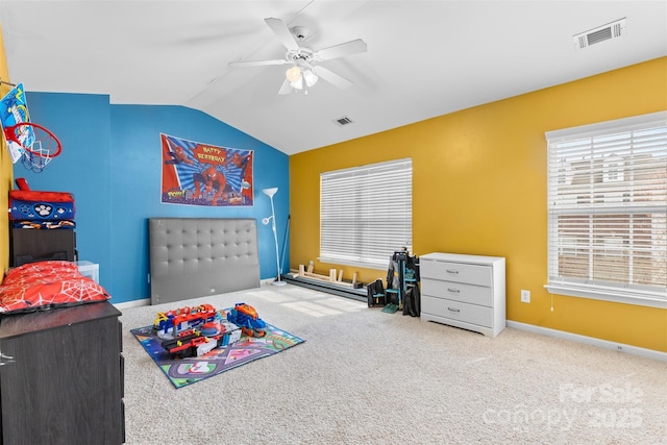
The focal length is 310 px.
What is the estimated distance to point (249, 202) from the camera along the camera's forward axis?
5059 millimetres

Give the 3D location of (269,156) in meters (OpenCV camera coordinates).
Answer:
(-1.10, -1.12, 5.32)

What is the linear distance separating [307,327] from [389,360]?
1.01 meters

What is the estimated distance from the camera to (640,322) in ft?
8.12

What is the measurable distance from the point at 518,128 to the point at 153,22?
10.7 feet

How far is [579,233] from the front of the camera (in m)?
2.78

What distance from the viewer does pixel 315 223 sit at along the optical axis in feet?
17.2

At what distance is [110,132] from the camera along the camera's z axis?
381 cm

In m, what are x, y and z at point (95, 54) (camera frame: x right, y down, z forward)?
(-1.93, -1.36, 2.51)

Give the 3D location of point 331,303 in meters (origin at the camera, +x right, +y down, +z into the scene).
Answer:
(-0.02, 1.07, 4.09)

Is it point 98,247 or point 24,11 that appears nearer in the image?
point 24,11

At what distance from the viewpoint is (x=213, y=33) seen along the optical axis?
2.48 metres

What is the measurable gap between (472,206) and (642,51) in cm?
174

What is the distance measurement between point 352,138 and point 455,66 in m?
1.94

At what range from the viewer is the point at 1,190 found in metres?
1.91

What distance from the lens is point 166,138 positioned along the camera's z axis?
4.21m

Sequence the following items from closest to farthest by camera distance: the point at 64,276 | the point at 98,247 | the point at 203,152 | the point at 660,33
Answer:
the point at 64,276, the point at 660,33, the point at 98,247, the point at 203,152

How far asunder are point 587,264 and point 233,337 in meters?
3.21

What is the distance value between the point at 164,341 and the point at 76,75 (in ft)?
8.18

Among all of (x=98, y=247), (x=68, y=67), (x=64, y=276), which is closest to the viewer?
(x=64, y=276)

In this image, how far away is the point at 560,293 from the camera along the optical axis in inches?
112

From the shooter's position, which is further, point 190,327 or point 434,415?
point 190,327
